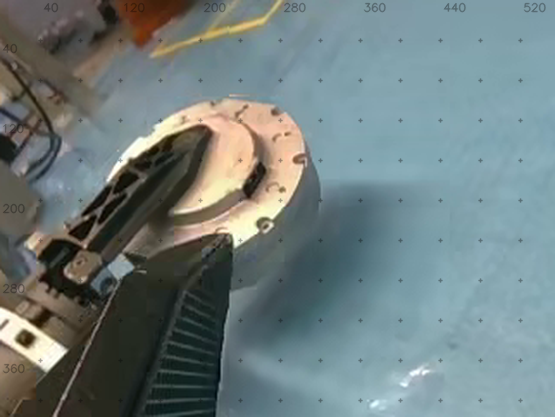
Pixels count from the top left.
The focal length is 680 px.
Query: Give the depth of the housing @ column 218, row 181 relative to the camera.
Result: about 27.6 centimeters
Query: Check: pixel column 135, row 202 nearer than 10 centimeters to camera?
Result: no
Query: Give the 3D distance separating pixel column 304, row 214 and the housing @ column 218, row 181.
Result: about 3.8 centimeters
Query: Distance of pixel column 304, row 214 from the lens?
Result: about 28.2 centimeters
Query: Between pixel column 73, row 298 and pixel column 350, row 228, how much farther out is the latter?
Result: about 5.5 centimeters
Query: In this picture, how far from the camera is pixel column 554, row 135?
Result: about 26.7 centimeters
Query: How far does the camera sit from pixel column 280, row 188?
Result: about 27.3 centimeters
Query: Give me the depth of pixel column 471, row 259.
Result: about 25.4 centimeters
